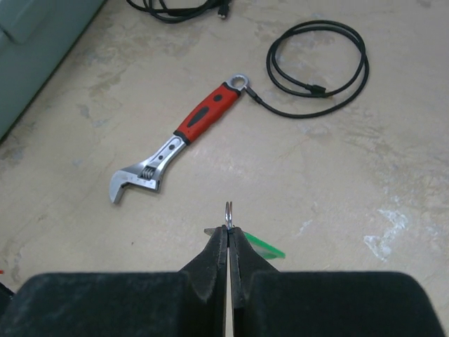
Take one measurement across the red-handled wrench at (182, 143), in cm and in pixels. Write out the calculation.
Physical size ≈ 22.8 cm
Edges: (112, 202), (239, 96)
Size in the image = sqrt((239 - 112)^2 + (202 - 96)^2) = 165 px
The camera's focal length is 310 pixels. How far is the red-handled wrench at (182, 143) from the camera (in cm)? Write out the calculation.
Depth = focal length * physical size / size in the image = 310 * 22.8 / 165 = 42.8 cm
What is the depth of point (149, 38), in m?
0.53
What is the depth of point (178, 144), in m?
0.42
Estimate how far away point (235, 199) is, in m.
0.38
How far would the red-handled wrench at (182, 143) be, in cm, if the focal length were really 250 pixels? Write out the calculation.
Depth = focal length * physical size / size in the image = 250 * 22.8 / 165 = 34.5 cm
